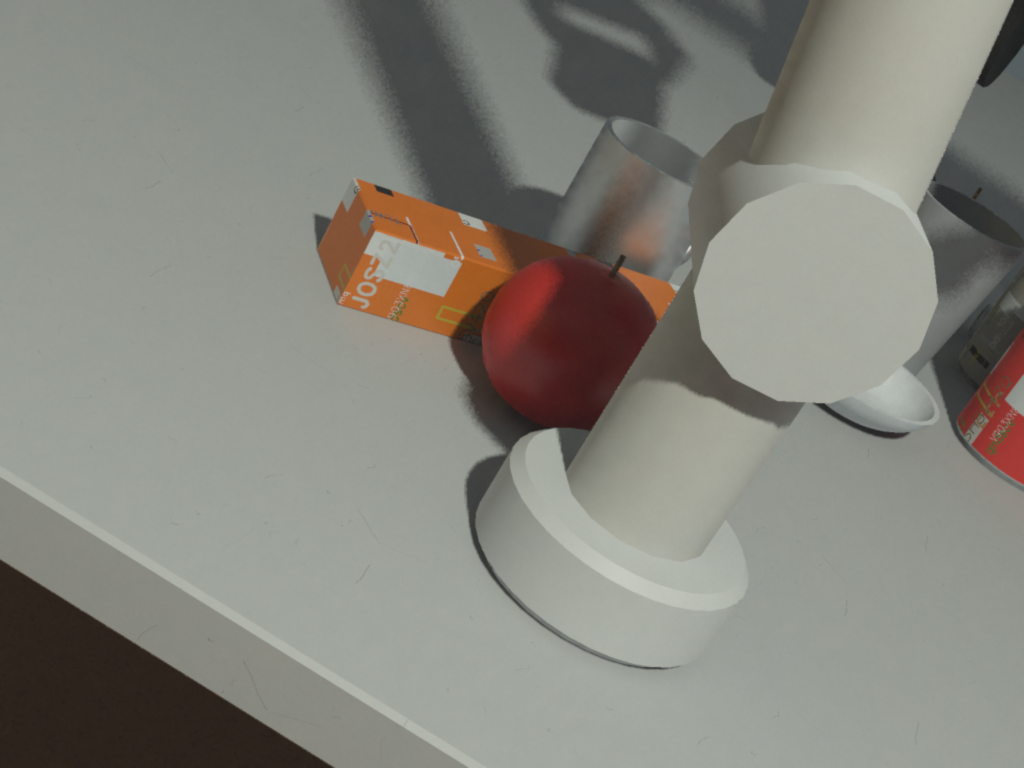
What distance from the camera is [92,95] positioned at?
75.1cm

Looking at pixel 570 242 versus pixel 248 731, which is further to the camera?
pixel 248 731

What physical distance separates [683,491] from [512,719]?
0.099 meters

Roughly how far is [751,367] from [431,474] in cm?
14.6

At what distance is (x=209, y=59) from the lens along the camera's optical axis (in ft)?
2.812

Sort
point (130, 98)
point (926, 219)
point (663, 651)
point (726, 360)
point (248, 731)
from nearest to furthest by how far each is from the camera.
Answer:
point (726, 360)
point (663, 651)
point (130, 98)
point (926, 219)
point (248, 731)

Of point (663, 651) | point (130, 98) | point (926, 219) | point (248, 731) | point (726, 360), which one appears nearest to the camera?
point (726, 360)

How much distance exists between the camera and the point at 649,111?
1.186 m

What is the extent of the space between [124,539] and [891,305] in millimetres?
244

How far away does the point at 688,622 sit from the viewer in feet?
1.864

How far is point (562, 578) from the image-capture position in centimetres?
56.0

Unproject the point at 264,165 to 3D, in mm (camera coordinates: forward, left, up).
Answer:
(780, 116, 102)

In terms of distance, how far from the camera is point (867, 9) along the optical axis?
492 mm

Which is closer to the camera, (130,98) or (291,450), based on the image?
(291,450)

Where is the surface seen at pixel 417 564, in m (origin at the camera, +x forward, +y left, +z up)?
(0.565, 0.032, -0.061)

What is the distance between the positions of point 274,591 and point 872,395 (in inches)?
18.94

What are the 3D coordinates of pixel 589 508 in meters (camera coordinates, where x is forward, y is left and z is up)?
(0.575, -0.027, -0.043)

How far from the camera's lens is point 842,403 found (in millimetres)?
849

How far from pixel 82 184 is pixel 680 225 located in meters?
0.278

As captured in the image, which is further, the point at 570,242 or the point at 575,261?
the point at 570,242

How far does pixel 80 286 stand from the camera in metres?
0.609

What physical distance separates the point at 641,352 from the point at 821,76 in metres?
0.116

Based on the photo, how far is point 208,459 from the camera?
0.557 metres
